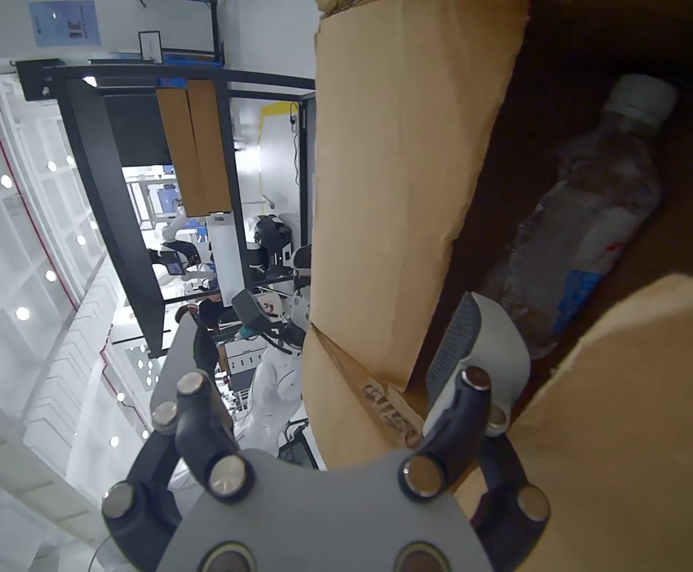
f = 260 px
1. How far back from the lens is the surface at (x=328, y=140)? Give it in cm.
Roughly 17 centimetres.
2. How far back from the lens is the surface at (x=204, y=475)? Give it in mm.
Roughly 59 millimetres.
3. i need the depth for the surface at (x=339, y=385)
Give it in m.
Roughly 0.22 metres.
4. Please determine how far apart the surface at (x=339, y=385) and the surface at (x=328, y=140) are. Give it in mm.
Roughly 187 millimetres.
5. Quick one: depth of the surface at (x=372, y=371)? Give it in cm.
Roughly 21 centimetres.
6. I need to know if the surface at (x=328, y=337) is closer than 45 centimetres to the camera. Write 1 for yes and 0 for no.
1
